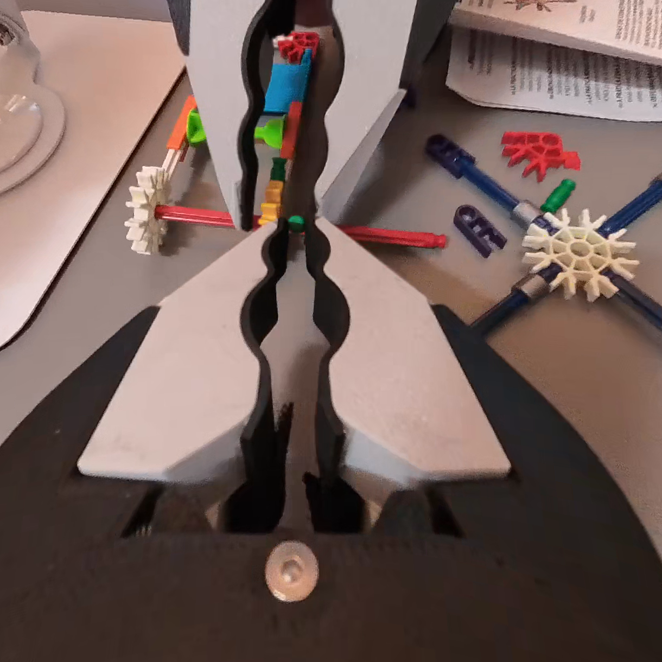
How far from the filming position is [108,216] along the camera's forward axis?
201 mm

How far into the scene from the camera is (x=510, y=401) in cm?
7.9

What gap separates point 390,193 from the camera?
0.636ft

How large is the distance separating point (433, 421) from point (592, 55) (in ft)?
0.78

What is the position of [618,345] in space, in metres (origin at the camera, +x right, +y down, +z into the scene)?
(0.100, 0.003, 0.166)

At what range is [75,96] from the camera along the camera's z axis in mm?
227

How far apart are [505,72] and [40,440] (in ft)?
0.79

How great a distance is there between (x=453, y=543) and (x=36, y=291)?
202 mm

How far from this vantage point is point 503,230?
0.605ft

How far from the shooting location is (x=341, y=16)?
0.388ft

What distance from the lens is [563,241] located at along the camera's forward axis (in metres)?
0.17

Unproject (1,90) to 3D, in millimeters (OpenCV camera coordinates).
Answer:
(-200, -146, 229)

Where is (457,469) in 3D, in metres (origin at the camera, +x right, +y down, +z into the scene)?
(0.018, 0.019, 0.069)

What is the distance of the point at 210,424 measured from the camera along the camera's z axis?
2.80 inches

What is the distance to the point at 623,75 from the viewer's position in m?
0.21

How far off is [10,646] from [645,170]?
0.786 feet
